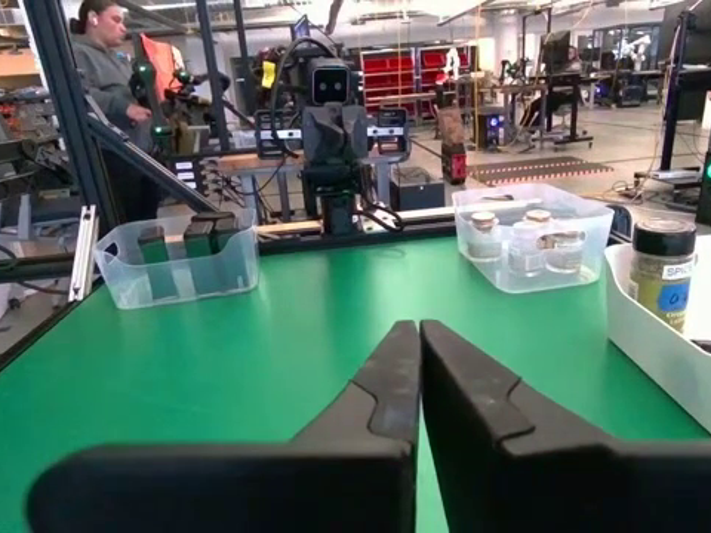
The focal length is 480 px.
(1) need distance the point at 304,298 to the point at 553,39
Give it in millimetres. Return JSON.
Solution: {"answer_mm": 4307}
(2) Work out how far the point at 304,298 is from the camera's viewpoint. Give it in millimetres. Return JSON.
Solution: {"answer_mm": 548}
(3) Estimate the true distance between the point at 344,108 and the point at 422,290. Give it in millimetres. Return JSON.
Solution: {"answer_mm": 227}
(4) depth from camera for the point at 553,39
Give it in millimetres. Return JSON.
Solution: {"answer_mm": 3989}
